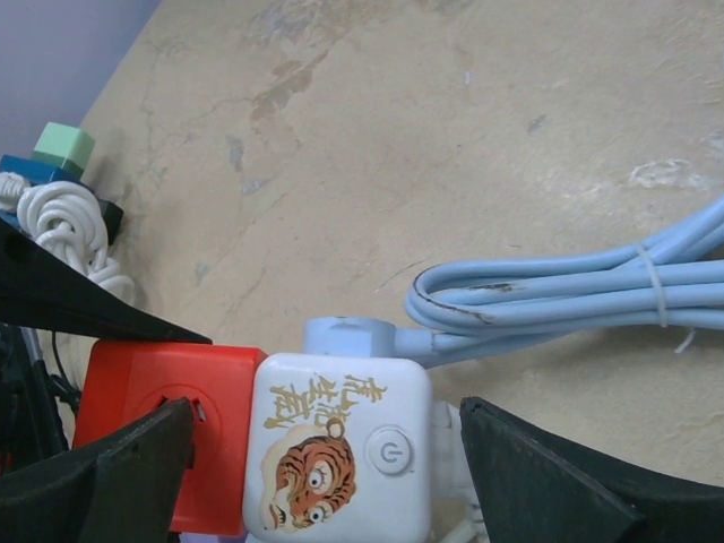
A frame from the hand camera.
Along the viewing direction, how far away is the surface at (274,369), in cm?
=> The camera is 16.0 cm from the surface at (274,369).
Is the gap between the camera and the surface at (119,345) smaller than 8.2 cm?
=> Nope.
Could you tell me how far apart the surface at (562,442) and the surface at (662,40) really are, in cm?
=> Just about 21.4 cm.
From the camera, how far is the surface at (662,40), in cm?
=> Maybe 22.3 cm.
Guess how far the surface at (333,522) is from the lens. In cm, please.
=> That's 14.5 cm.
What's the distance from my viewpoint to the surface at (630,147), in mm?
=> I'd estimate 218 mm.
